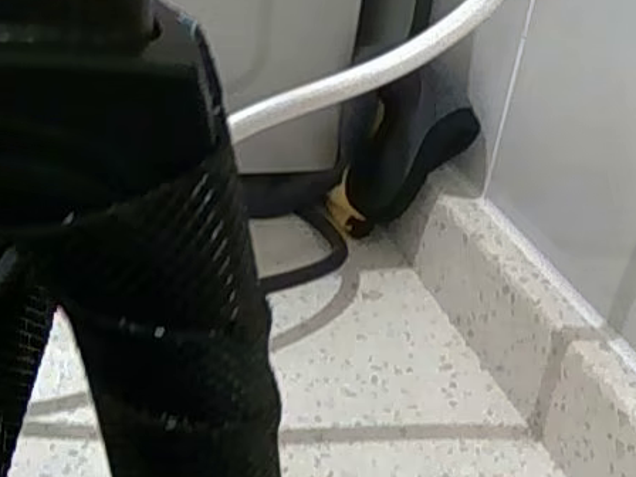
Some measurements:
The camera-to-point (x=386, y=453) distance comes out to 30.2 centimeters.
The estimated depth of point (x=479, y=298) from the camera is 35.1 centimeters.
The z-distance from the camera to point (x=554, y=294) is 32.2 centimeters.
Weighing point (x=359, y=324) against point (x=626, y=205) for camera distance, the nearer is point (x=626, y=205).
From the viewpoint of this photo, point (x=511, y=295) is 33.3 centimeters away.
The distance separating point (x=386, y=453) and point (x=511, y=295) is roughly 7.6 centimeters.
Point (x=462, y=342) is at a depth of 35.5 centimeters.
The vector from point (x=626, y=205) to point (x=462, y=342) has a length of 9.2 centimeters.
